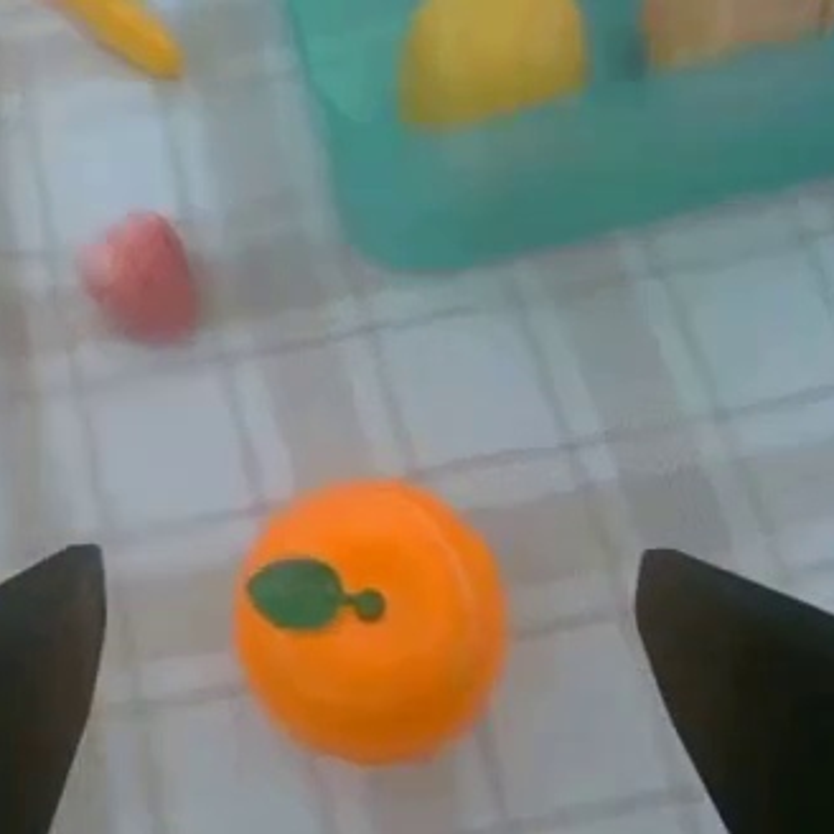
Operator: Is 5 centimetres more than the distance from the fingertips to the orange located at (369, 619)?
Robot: yes
